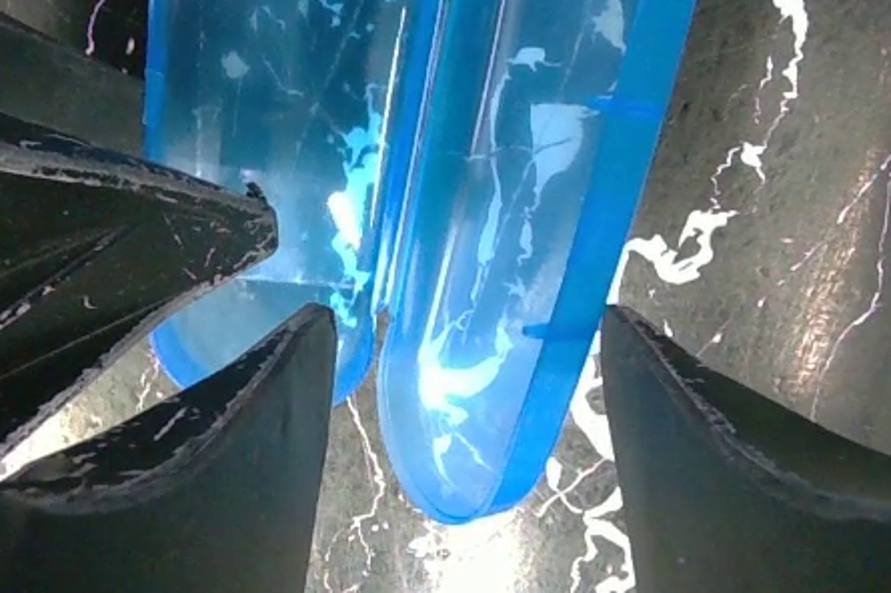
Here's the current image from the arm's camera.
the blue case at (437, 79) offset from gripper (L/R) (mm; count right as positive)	-7
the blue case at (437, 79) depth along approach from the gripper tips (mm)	65
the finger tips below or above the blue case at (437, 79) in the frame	below
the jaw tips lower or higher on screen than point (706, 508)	higher
